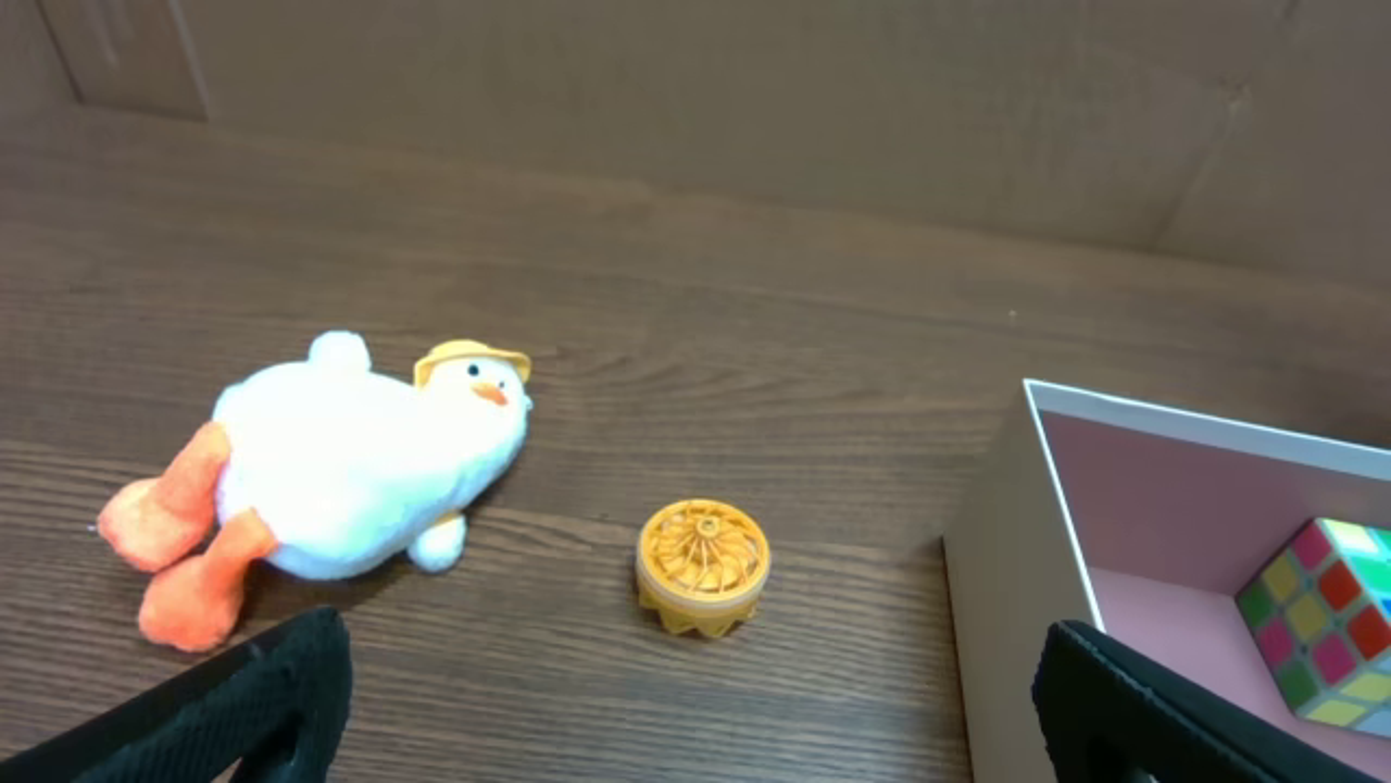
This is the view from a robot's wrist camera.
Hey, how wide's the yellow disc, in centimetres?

Probably around 5.0 cm.

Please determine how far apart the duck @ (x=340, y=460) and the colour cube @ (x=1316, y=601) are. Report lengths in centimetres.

Somewhere around 36.6 cm.

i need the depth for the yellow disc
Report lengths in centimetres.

Depth: 27.5 cm.

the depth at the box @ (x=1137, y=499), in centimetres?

I'd estimate 29.0 cm.

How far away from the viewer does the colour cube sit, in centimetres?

Roughly 27.0 cm from the viewpoint.

